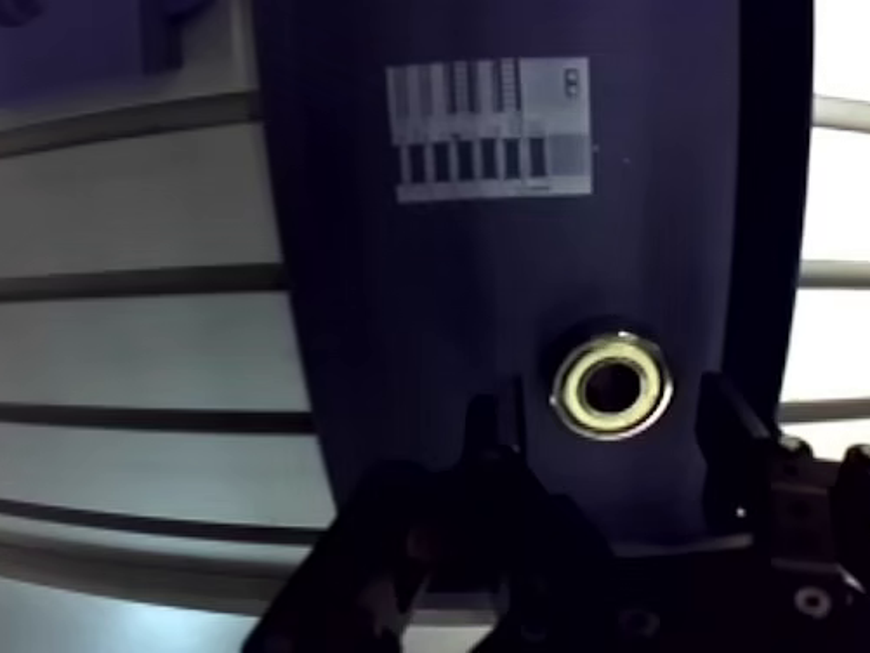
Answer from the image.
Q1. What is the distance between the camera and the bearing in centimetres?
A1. About 18.6 centimeters

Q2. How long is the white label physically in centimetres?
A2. About 5.0 centimeters

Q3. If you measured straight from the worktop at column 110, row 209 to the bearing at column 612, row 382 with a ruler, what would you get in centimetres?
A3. About 15.8 centimeters

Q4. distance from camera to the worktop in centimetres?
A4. About 17.4 centimeters

